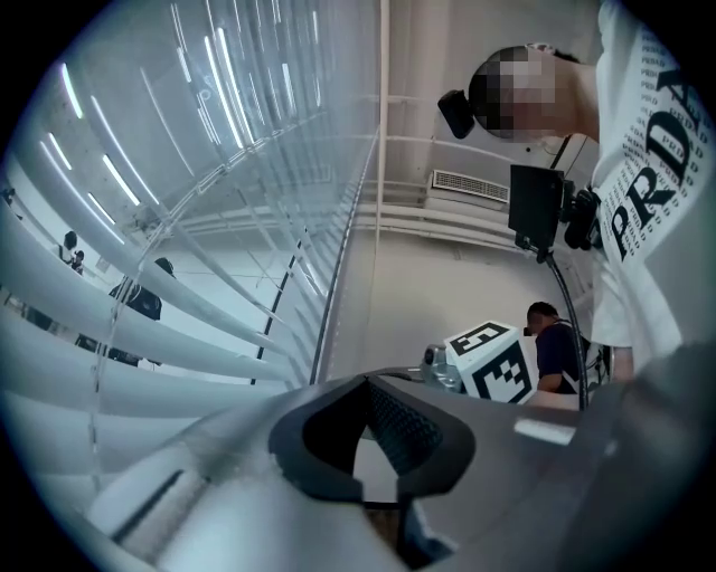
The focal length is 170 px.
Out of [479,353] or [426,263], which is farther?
[426,263]

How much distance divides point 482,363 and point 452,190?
1.813 meters

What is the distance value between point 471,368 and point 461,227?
6.315ft

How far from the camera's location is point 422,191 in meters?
1.605

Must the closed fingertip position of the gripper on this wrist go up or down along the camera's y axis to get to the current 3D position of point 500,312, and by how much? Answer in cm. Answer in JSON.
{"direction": "down", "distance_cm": 21.6}

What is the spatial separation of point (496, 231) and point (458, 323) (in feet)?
3.822

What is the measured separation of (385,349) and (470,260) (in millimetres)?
1419

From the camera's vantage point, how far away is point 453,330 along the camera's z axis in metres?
1.392

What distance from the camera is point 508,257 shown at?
1.788 m

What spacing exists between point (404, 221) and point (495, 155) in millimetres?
1293

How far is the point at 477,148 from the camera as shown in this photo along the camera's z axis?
121.9 centimetres

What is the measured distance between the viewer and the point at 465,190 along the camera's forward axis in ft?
4.592

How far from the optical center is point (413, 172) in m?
1.538

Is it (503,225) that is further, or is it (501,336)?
(503,225)

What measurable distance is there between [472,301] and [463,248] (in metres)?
0.702

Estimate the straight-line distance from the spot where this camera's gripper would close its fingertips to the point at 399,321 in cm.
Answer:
140.8

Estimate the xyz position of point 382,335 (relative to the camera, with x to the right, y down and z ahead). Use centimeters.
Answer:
(19.2, 42.0, 139.6)

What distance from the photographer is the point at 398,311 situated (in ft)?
4.894

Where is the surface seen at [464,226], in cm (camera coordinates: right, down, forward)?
(113.1, -65.1, 158.6)

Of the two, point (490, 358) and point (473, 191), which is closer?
point (490, 358)

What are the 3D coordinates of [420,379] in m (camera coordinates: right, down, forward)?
(0.072, 0.110, 0.179)

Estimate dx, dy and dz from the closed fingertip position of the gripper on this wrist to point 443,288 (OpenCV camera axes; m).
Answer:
(0.834, -0.031, 1.478)

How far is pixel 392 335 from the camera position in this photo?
1394mm

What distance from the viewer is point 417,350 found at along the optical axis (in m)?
1.321
